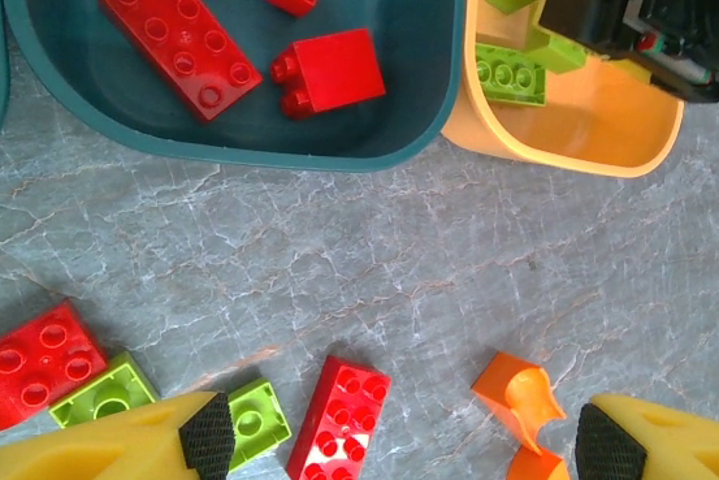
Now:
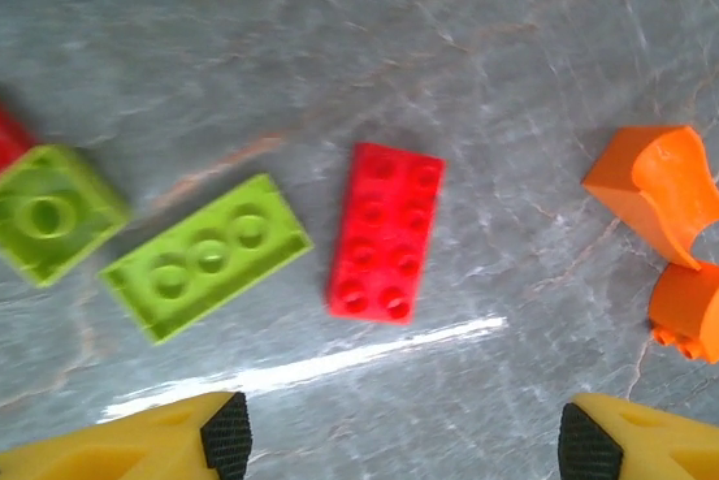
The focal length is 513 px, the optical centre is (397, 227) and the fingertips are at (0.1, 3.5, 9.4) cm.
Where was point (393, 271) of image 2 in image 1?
[346, 457]
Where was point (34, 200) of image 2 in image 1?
[106, 401]
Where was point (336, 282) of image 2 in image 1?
[305, 464]
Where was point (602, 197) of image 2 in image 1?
[484, 399]
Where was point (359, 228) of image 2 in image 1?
[327, 425]
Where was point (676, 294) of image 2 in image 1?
[525, 471]
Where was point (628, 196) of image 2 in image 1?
[501, 407]
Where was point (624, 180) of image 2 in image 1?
[500, 396]
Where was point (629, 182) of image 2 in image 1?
[503, 400]
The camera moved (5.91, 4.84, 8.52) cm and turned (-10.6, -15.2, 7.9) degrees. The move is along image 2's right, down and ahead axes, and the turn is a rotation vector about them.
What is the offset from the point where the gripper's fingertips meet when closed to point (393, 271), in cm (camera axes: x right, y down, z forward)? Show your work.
Same point in image 1: (346, 457)
Lens distortion: small
Corrected for the turn = (346, 457) rotated by (10.6, 15.2, -7.9) degrees = (506, 348)
Parallax in x = 506 − 393 = 113 px
Pixels from centre = 506 − 397 = 109 px
Depth = (focal length × move right − pixels from centre × move ahead) ÷ parallax = (513 × 5.91 − 109 × 8.52) ÷ 113 = (3031.83 − 928.68) ÷ 113 = 2103.15 ÷ 113 = 18.6 cm
Right of the camera = (x − centre x) × depth ÷ focal length = (393 − 397) × 18.6 ÷ 513 = -0.1 cm
Down from the camera = (y − centre y) × depth ÷ focal length = (271 − 227) × 18.6 ÷ 513 = 1.6 cm
Offset = (right, down, depth) − fingertips = (-0.1, 1.6, 18.6) − (0.1, 3.5, 9.4) = (-0.2, -1.9, 9.2) cm
Between the fingers? no
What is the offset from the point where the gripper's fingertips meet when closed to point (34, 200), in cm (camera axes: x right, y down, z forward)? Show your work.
Same point in image 1: (106, 401)
Lens distortion: small
Corrected for the turn = (106, 401) rotated by (10.6, 15.2, -7.9) degrees = (290, 313)
Parallax in x = 290 − 34 = 256 px
Pixels from centre = 290 − 397 = -107 px
Depth = (focal length × move right − pixels from centre × move ahead) ÷ parallax = (513 × 5.91 − (-107) × 8.52) ÷ 256 = (3031.83 − (-911.64)) ÷ 256 = 3943.47 ÷ 256 = 15.4 cm
Right of the camera ≈ -11.1 cm
Down from the camera ≈ -0.8 cm
Offset = (right, down, depth) − fingertips = (-11.1, -0.8, 15.4) − (0.1, 3.5, 9.4) = (-11.2, -4.3, 6.0) cm
Between the fingers? no
